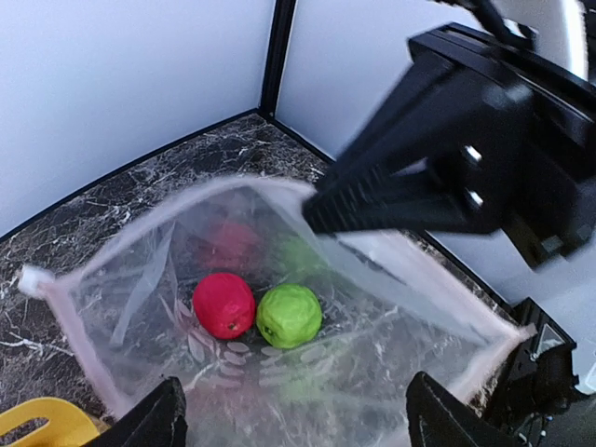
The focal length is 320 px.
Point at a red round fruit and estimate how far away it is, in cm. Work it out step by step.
Location: (224, 304)
Opposite edges: (209, 275), (239, 335)
Size in pixels = √((239 - 209)² + (335 - 275)²) = 67 px
True size ≈ 7.9 cm
Depth = focal length · true size / size in pixels = 320 · 7.9 / 67 = 37.7 cm
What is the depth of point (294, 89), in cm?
68.0
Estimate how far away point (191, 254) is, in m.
0.446
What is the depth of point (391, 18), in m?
0.445
